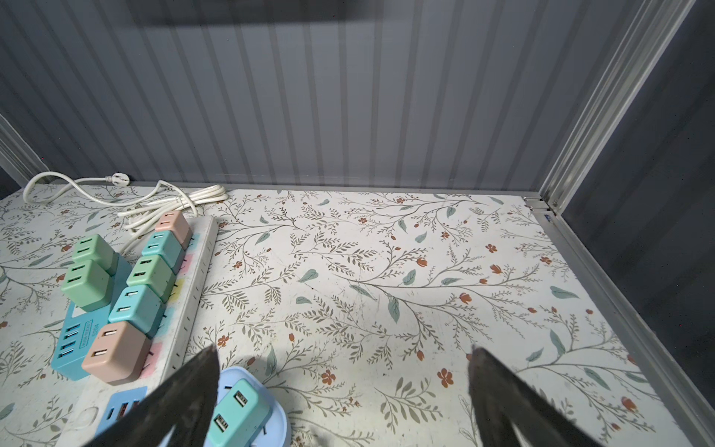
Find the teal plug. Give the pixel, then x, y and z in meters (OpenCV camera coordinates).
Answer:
[236, 410], at (-0.084, 0.141, 0.195)

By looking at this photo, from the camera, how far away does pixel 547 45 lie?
0.378m

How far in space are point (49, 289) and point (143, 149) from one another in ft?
1.027

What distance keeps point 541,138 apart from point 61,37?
87.8 centimetres

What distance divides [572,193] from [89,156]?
1058 mm

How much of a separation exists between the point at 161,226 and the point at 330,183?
326 millimetres

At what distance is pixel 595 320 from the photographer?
309 millimetres

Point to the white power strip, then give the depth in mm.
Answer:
(190, 294), 329 mm

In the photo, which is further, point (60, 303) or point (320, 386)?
point (60, 303)

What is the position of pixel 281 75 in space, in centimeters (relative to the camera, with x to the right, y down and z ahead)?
(-11.1, -23.5, 44.2)

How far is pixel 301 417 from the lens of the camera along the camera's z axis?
9.92 inches

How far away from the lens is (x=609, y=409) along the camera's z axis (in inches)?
9.72

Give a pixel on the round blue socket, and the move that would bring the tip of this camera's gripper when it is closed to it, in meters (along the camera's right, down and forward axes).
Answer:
(279, 421), offset (-0.057, 0.122, 0.131)

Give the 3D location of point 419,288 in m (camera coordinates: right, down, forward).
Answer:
(0.105, 0.093, 0.354)

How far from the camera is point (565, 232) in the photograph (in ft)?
1.463

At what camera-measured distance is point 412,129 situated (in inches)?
18.79

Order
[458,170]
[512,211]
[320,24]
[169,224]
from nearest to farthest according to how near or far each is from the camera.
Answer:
[169,224], [320,24], [512,211], [458,170]

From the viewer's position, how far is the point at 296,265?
39.1cm

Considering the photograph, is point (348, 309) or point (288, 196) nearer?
point (348, 309)

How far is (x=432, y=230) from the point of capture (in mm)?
435
